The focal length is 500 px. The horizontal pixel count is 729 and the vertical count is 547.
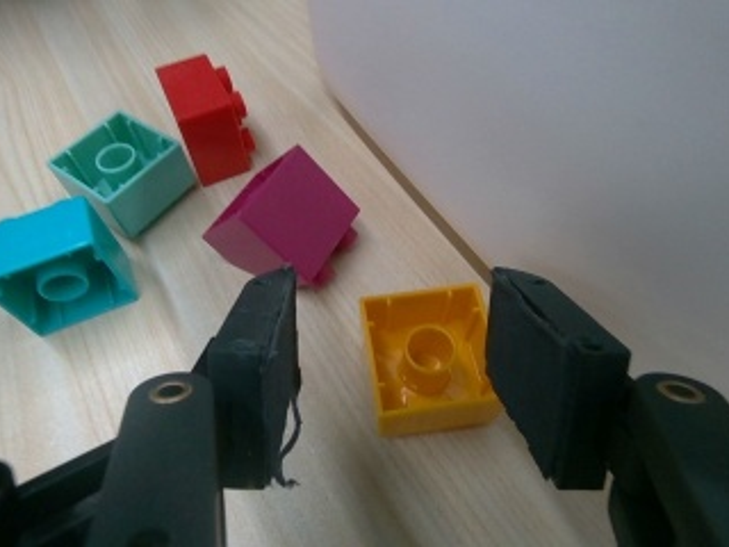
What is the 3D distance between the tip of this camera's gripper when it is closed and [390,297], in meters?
0.016

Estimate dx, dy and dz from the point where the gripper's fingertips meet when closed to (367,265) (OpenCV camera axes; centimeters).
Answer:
(-0.4, -0.9, 4.9)

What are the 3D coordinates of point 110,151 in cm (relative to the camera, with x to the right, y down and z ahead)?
(-8.6, -4.1, 16.4)

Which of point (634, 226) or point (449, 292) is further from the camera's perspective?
point (449, 292)

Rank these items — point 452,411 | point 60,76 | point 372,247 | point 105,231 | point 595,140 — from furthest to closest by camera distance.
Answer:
point 60,76
point 372,247
point 105,231
point 452,411
point 595,140

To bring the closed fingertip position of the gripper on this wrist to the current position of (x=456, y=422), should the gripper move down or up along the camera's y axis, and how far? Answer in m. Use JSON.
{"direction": "down", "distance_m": 0.033}

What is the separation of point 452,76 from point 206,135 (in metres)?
0.089

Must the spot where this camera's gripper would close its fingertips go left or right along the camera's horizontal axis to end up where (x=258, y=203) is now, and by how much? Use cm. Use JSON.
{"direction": "left", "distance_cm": 3.5}

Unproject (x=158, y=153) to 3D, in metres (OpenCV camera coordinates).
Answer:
(-0.072, -0.042, 0.171)

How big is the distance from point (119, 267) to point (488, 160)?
0.108 metres

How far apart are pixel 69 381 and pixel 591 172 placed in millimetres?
145

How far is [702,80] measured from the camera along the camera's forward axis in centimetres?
6.6

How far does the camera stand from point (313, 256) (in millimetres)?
145

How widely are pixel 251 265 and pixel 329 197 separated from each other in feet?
0.106

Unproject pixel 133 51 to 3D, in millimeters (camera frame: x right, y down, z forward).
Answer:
(-109, -105, 228)

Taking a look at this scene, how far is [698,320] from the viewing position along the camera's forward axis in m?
0.088

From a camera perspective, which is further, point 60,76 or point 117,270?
point 60,76

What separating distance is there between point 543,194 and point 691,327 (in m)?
0.038

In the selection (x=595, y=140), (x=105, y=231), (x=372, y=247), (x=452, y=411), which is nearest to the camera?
(x=595, y=140)

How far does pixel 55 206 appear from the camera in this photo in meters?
0.136

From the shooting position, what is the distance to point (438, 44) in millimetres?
115

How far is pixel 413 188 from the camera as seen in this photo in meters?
0.179

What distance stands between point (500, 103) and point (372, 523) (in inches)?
4.01

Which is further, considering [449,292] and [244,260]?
[244,260]

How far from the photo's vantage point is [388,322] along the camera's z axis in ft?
0.438

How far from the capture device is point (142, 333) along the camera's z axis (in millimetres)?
149

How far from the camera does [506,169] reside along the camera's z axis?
11.4 centimetres
